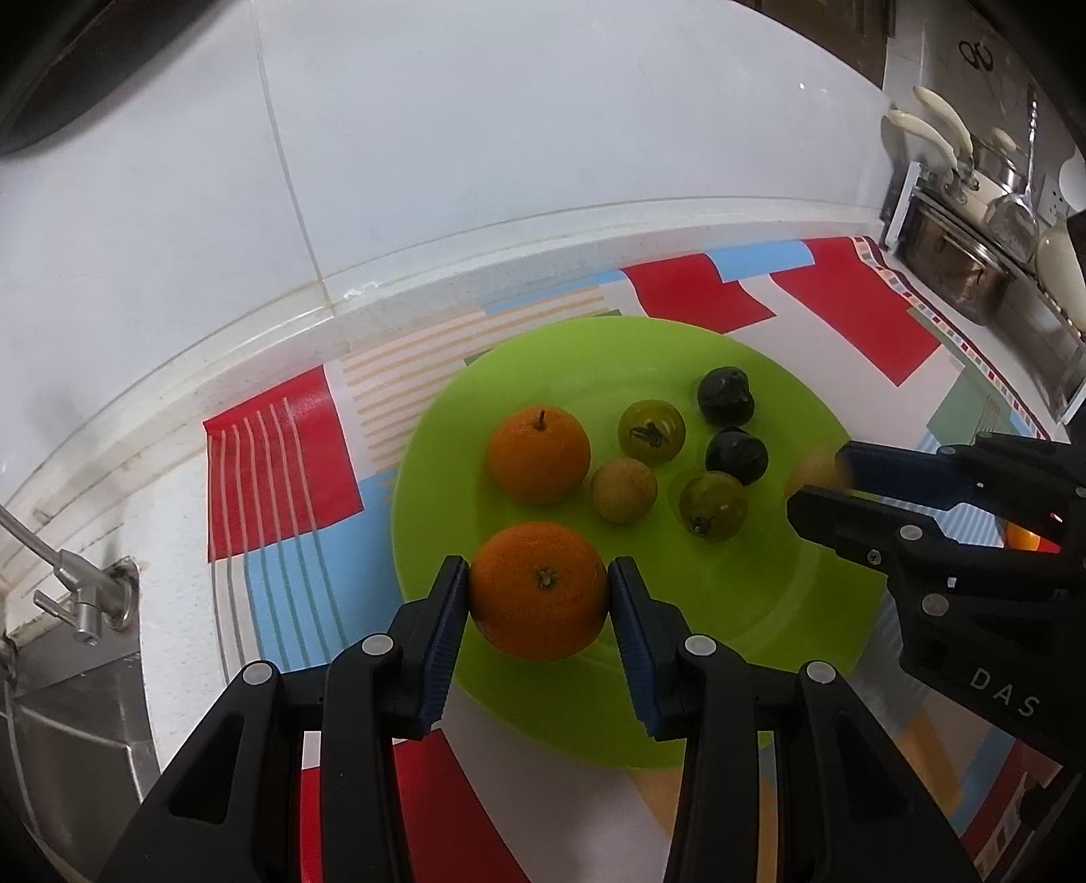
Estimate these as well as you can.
Operator: Give the depth of the round orange fruit near column 537, row 455 relative to the camera. (Unit: inches)
Robot: 5.9
Operator: For my depth test, please say which of the glossy lime-green round plate and the large orange near column 537, row 581 is the farther object.
Robot: glossy lime-green round plate
Operator: For a two-finger grasp, how wide is the large orange near column 537, row 581 (inches)?
Robot: 1.4
Operator: Tell me the width of the round orange fruit near column 537, row 455 in the real world. (Unit: inches)
Robot: 1.5
